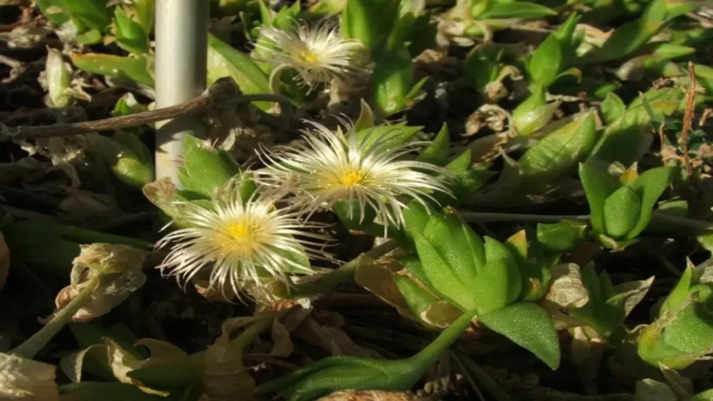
The curled dry leaf located at (109, 360) has a depth from the camera of 8.3 inches.
The camera is separated from the brown twig located at (688, 118) by 9.9 inches.
The z-distance from the camera to the green plant stem located at (333, 275) is 8.9 inches.
The image puts pixel (268, 190) at a depth of 8.8 inches.
The direct distance between the brown twig located at (688, 118) and the green plant stem located at (333, 275) works out to 3.3 inches.
